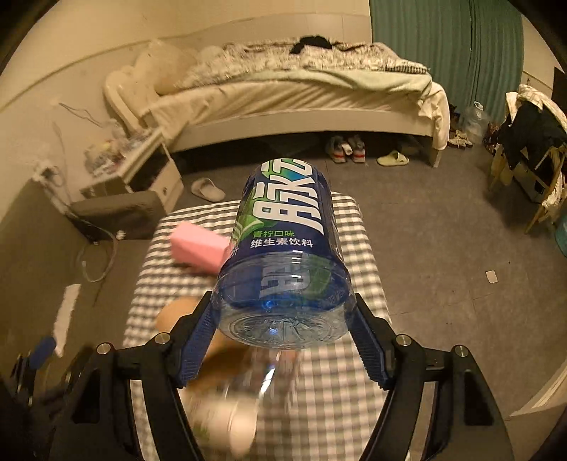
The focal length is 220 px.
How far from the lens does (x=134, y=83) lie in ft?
2.998

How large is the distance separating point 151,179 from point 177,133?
327 millimetres

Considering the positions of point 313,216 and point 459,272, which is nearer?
point 313,216

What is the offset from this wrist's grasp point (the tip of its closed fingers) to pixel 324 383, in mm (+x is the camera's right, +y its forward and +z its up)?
(47, 82, -134)

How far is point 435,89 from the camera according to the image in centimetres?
82.7

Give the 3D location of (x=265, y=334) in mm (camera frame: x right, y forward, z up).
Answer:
(-9, 97, -46)

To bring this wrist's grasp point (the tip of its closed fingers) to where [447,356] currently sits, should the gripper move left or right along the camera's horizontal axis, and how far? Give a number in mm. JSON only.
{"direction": "right", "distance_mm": 64}

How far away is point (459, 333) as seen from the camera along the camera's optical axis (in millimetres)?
603

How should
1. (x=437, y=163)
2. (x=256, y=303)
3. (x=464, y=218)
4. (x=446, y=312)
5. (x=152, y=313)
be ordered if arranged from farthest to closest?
(x=437, y=163) > (x=464, y=218) > (x=446, y=312) > (x=152, y=313) > (x=256, y=303)

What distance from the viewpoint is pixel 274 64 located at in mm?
954

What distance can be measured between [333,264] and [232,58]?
158.1 centimetres

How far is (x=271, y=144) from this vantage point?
1.515 meters

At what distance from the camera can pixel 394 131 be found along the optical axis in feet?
3.564

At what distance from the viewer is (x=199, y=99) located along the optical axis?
3.264 ft

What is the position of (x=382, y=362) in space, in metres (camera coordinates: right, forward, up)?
(0.035, 0.064, -0.045)

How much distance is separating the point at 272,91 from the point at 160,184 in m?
0.817

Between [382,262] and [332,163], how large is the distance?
0.753 meters

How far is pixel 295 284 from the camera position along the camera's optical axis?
8.1 cm

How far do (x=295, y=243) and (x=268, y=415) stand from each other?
0.229m

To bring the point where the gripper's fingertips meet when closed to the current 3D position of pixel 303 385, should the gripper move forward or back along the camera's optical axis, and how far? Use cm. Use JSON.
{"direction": "forward", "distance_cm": 8.4}

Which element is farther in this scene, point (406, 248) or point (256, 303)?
point (406, 248)

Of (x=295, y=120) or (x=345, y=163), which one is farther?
(x=345, y=163)

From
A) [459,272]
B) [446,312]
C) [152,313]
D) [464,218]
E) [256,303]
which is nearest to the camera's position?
[256,303]

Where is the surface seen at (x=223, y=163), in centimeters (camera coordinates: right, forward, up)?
(-43.4, 145.4, 53.4)

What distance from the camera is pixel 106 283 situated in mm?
570

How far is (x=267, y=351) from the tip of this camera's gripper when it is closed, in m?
0.155

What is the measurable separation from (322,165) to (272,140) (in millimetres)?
468
